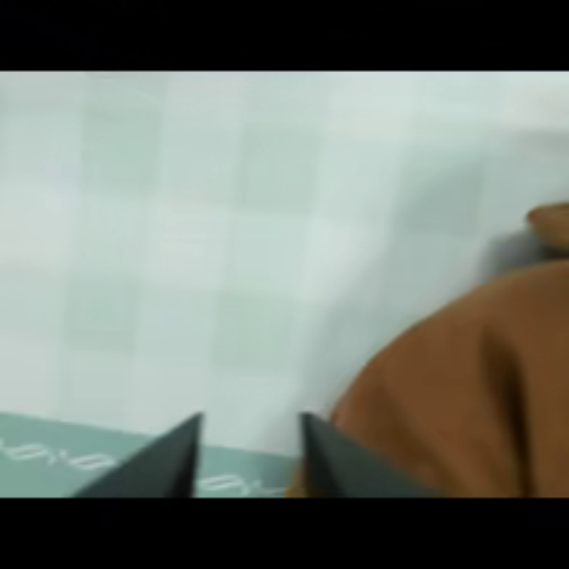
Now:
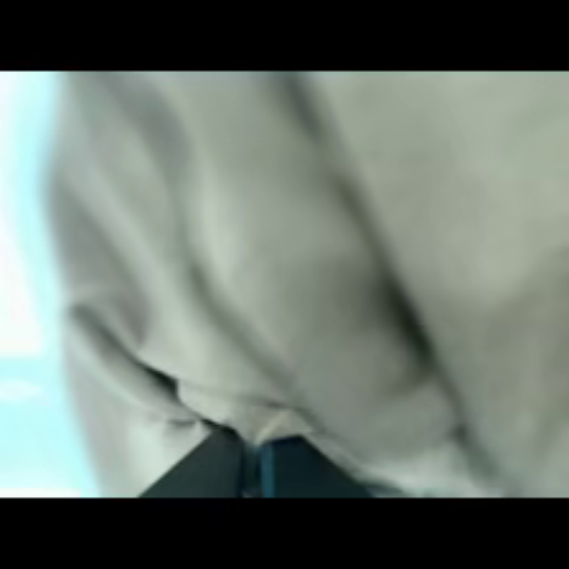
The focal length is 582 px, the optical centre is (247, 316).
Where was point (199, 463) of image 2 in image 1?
on the gripper
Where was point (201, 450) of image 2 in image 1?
on the gripper
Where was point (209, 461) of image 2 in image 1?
on the gripper
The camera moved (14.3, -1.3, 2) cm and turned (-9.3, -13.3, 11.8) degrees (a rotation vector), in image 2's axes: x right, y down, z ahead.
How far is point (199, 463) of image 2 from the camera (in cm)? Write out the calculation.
Match in image 1: it moves with the camera, so can't triangulate
Depth ≈ 14.9 cm
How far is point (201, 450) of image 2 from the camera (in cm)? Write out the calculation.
Match in image 1: it moves with the camera, so can't triangulate
Depth ≈ 15.8 cm
